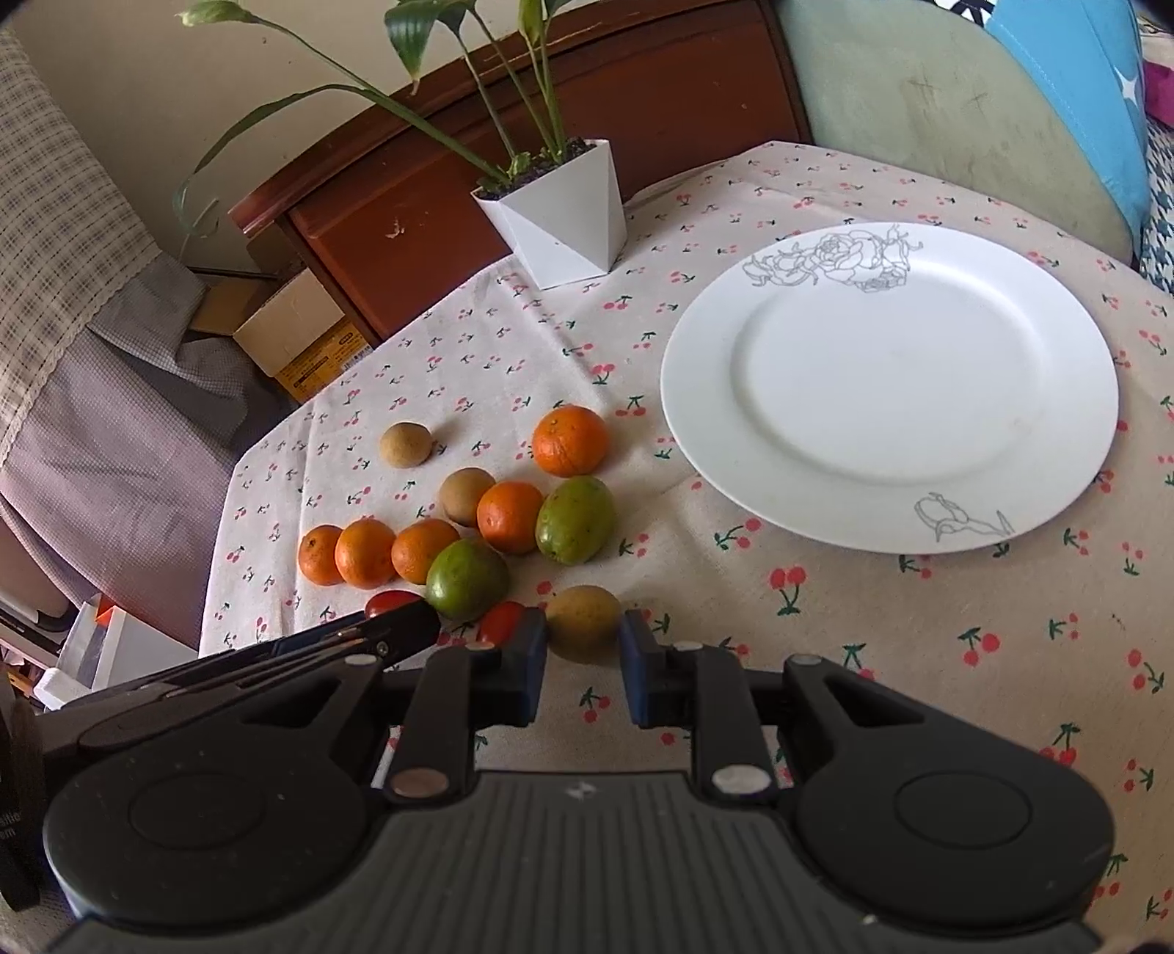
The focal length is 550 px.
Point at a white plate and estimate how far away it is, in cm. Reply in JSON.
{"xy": [888, 381], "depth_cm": 19.2}
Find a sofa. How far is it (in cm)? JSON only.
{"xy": [954, 109], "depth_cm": 24.1}
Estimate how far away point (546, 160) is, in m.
0.31
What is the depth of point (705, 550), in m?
0.19
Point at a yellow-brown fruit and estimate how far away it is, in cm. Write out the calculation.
Pixel: (582, 621)
Edges: (580, 662), (585, 585)
Apparent size = sqrt((585 - 580)**2 + (662 - 585)**2) = 77 px
Physical size ~ 2.2 cm
Distance = focal length * physical size / apparent size = 550 * 2.2 / 77 = 15.7 cm
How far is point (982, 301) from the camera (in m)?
0.19
